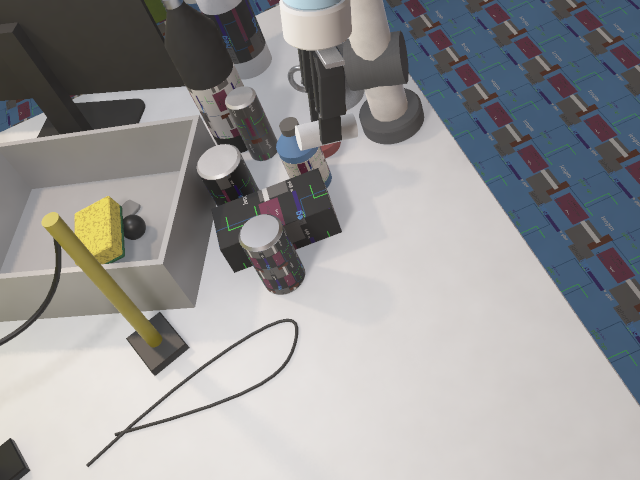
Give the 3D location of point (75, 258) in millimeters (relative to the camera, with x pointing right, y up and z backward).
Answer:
(-310, -23, -1014)

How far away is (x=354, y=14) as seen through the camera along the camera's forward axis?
1.16 meters

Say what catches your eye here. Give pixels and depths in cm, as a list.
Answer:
- box (285, 202): 122.8 cm
- bottle (203, 68): 126.4 cm

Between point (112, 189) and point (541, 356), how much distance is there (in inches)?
32.16

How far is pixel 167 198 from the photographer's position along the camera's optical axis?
1393 millimetres

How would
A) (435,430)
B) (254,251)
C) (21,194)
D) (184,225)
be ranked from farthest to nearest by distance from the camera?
1. (21,194)
2. (184,225)
3. (254,251)
4. (435,430)

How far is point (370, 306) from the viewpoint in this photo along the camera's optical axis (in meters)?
1.15

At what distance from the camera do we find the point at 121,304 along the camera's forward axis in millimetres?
1102

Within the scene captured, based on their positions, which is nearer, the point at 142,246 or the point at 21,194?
the point at 142,246

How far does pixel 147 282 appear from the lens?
3.899 feet

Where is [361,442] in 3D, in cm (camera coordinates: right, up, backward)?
(5.4, -26.1, -103.1)

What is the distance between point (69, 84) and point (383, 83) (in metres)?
0.59

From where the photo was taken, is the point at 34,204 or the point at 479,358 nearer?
the point at 479,358

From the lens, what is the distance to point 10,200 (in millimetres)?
1443

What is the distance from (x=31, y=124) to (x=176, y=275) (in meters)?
0.66

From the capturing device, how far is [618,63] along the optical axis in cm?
225.8

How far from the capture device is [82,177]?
146.6 centimetres

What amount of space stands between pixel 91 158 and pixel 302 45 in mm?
730
